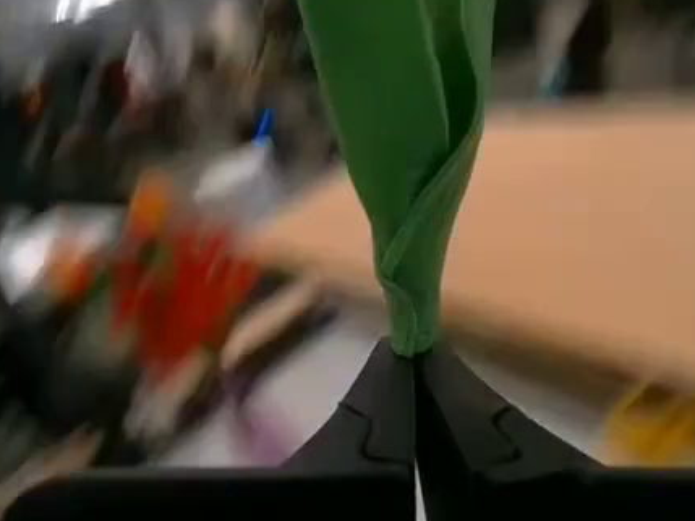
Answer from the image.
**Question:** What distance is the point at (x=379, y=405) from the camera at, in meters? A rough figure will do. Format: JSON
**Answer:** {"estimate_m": 0.07}

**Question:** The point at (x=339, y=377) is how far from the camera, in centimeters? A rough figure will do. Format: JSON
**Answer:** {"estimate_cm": 70}

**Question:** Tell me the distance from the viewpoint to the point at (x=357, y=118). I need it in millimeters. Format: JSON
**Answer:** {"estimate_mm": 87}

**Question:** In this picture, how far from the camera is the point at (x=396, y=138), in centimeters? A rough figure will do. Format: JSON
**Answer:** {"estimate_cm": 9}

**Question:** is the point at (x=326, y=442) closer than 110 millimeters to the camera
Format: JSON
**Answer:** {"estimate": true}

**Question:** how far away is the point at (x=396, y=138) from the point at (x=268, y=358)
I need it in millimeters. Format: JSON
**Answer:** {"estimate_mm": 736}

